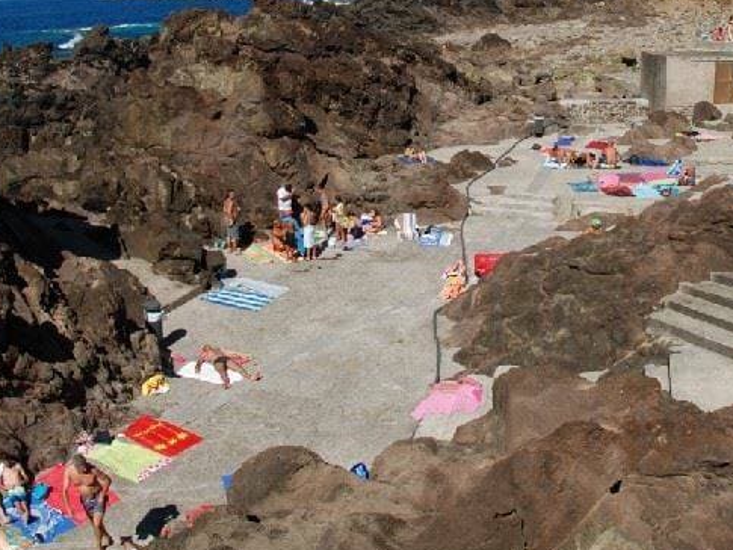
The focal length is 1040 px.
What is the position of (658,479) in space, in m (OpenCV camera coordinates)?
(2.66, 1.85, 9.50)

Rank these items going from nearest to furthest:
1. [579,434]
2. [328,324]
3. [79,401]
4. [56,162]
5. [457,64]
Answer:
[579,434]
[79,401]
[328,324]
[56,162]
[457,64]

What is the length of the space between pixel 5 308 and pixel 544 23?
47.8m

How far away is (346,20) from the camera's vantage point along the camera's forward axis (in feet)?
108

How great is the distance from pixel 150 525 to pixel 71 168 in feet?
46.2

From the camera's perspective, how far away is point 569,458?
9.14 meters

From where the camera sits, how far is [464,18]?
194 feet

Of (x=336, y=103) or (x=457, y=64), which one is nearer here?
(x=336, y=103)

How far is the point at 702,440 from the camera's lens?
31.8 ft

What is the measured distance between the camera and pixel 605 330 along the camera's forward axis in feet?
45.4

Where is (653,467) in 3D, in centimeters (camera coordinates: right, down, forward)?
(265, 175, 958)

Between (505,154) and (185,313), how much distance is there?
11.5 metres

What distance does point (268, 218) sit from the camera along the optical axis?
2164 centimetres

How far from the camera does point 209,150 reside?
23324 millimetres

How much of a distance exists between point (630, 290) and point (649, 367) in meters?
1.75

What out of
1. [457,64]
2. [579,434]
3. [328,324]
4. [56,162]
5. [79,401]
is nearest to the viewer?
[579,434]

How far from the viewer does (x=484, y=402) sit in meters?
13.1

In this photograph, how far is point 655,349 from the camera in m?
13.4

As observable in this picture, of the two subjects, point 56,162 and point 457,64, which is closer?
point 56,162

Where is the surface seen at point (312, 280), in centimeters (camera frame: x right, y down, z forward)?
(-90, 5, 1874)

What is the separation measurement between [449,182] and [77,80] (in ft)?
68.1

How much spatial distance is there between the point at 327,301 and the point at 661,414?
27.8ft

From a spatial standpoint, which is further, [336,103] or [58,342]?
[336,103]
